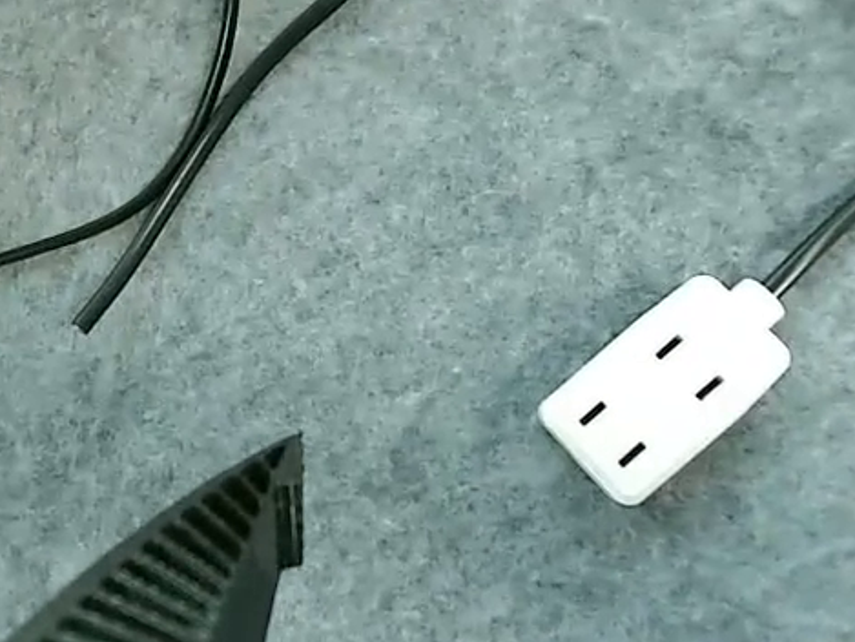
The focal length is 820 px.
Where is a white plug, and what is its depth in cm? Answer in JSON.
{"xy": [699, 358], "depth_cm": 17.6}
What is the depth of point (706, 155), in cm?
19.5
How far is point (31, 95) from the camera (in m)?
0.244
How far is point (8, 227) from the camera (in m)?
0.243
